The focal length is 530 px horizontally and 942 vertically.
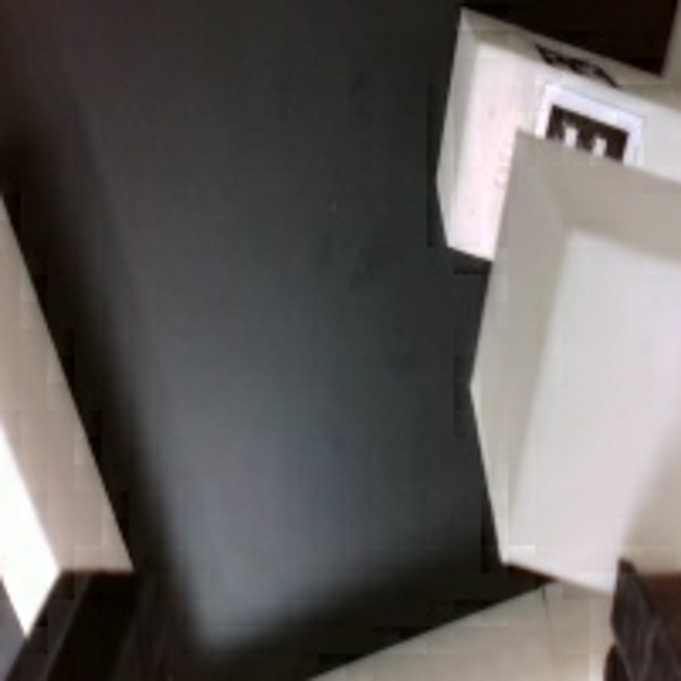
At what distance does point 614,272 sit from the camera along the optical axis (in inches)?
2.77

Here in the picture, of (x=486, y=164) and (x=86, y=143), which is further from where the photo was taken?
(x=86, y=143)

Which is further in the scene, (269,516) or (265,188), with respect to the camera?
(269,516)

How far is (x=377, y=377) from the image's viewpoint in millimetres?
189

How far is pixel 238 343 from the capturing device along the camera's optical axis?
0.189 metres

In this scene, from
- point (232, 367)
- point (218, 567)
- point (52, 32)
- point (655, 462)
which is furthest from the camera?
point (218, 567)

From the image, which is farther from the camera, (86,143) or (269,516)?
(269,516)

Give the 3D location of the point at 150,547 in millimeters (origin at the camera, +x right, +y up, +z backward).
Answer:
(-75, -46, -214)

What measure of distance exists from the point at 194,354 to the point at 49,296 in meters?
0.051

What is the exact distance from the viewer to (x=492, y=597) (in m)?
0.211

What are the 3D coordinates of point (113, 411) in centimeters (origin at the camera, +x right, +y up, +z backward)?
(-8.3, -1.5, -19.9)

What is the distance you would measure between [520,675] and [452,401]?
0.197 feet

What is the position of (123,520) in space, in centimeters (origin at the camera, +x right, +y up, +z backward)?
(-8.4, -3.9, -21.2)

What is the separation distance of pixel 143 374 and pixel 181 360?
14mm

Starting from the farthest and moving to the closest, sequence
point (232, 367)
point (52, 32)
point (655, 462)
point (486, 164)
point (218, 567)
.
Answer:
1. point (218, 567)
2. point (232, 367)
3. point (52, 32)
4. point (486, 164)
5. point (655, 462)

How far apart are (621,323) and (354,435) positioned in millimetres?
130

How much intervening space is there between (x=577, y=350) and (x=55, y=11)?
16.0 centimetres

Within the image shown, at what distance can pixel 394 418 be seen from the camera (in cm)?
19.3

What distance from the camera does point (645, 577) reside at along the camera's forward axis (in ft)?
0.245

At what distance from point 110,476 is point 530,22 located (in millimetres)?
173

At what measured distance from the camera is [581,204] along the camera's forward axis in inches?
3.00

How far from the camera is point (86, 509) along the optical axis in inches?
7.72

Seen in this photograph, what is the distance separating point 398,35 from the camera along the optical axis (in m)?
0.160
